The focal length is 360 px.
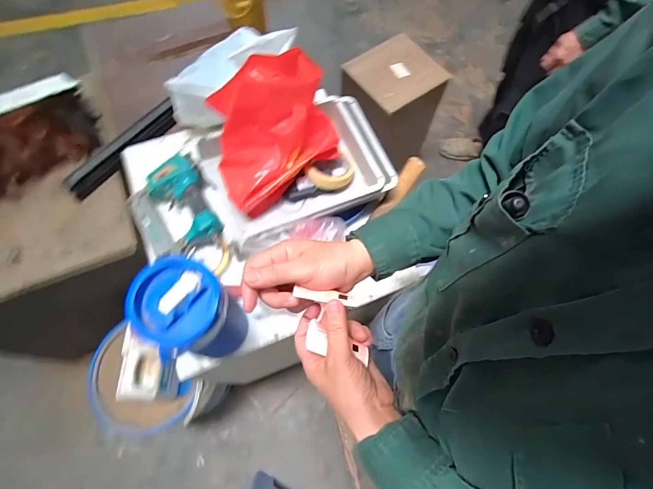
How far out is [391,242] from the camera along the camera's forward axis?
37.6 cm

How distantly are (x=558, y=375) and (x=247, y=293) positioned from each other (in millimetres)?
258

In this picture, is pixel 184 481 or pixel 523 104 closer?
pixel 523 104

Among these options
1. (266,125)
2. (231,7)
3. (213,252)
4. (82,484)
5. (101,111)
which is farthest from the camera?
(82,484)

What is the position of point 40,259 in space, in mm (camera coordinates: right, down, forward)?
(-594, 31, 745)

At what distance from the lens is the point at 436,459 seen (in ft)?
1.014

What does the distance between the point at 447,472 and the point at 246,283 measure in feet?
0.794

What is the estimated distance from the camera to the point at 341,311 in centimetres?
35.3

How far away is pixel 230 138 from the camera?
24.49 inches

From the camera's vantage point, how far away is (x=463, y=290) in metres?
0.287

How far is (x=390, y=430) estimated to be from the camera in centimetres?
31.7

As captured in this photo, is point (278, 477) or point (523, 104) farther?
point (278, 477)

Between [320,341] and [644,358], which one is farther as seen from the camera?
[320,341]

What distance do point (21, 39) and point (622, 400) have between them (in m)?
2.233

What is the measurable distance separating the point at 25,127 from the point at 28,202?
0.519 ft

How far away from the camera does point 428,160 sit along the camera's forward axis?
156.2cm

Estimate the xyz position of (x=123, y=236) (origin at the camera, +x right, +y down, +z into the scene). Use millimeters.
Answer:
(-451, -18, 798)

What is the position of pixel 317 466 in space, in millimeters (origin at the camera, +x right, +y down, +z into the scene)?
(-29, 708, 1144)

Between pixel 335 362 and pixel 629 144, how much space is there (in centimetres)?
27.2

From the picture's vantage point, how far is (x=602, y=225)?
190mm

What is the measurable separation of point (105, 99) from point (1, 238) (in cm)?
41.6

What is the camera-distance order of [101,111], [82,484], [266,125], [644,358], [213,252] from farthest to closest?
1. [82,484]
2. [101,111]
3. [213,252]
4. [266,125]
5. [644,358]

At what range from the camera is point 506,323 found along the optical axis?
246 millimetres
